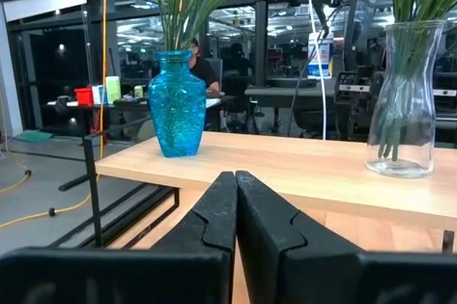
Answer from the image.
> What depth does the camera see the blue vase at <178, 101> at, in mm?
Estimated at 370 millimetres.
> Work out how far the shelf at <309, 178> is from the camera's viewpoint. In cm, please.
Roughly 31.1 centimetres from the viewpoint.
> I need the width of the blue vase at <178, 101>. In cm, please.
It measures about 6.8 centimetres.
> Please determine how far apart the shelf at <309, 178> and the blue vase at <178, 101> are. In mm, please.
Roughly 168 millimetres in a straight line.
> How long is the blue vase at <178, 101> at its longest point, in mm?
Around 128 millimetres, longest side.
